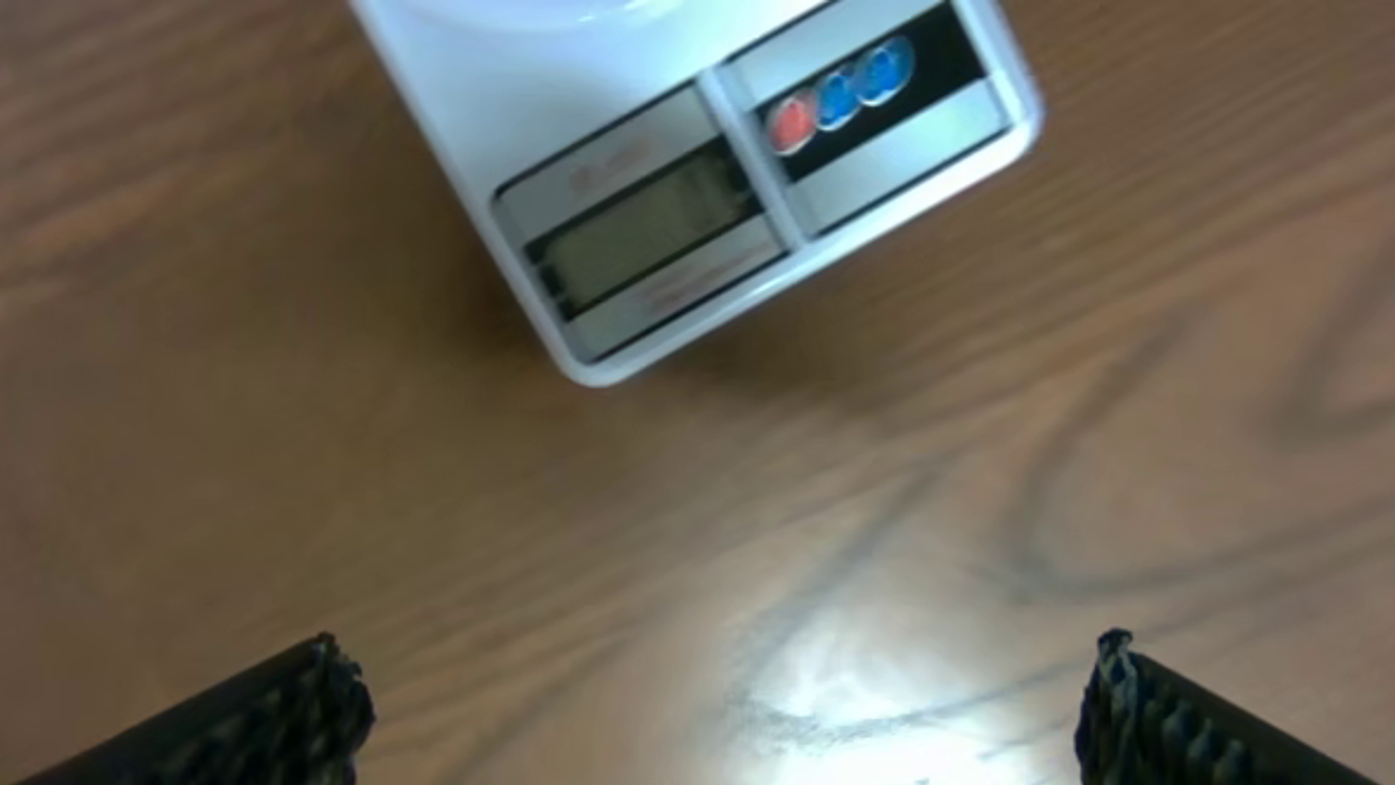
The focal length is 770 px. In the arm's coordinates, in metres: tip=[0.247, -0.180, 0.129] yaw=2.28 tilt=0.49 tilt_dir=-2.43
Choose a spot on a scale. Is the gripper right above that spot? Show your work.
Scale: pixel (691, 150)
Spot straight below the gripper: (725, 553)
Offset right in the picture ~ -0.010 m
Offset up in the picture ~ 0.114 m
Picture right, in the arm's axes = (cos(yaw), sin(yaw)) = (cos(2.28), sin(2.28)) = (-0.651, 0.759)
Picture up, in the arm's axes = (-sin(yaw), cos(yaw)) = (-0.759, -0.651)
Move = offset right * picture right + offset up * picture up = -0.010 * (-0.651, 0.759) + 0.114 * (-0.759, -0.651) = (-0.080, -0.082) m
Target = tip + move = (0.247, -0.180) + (-0.080, -0.082) = (0.167, -0.262) m
Distance to move = sqrt((-0.080)**2 + (-0.082)**2) = 0.115 m
Lined up (within 0.02 m)? 0.115 >= 0.02, so no
